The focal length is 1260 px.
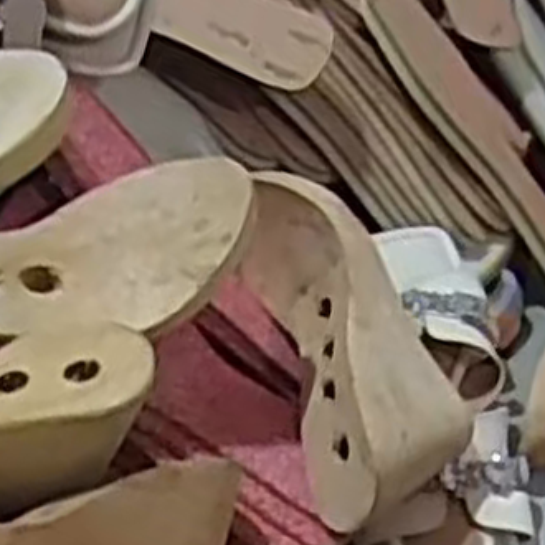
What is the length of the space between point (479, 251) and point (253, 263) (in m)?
0.160

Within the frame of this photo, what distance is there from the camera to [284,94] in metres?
0.743

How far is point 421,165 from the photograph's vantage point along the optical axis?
778mm

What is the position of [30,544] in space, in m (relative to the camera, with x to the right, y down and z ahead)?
(-0.093, 0.105, 0.490)

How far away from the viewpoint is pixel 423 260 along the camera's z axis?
2.464 feet

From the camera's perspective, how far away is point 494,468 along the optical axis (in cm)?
66.7

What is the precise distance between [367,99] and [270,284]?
13.2 cm

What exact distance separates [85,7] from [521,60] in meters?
0.328

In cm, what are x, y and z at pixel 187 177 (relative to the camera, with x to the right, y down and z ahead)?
(-4.1, -4.6, 62.3)

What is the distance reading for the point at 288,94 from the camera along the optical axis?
29.21 inches

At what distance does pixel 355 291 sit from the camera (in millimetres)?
645

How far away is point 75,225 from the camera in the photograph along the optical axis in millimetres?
620

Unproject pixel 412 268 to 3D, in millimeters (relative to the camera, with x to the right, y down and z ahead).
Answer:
(82, -2, 735)

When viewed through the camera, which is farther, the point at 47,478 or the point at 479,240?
the point at 479,240

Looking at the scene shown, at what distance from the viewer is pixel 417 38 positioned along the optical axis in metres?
0.795

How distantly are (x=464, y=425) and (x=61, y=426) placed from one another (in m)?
0.222

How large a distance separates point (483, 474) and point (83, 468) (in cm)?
21.9

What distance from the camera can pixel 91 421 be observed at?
0.548m

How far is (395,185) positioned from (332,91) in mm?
71
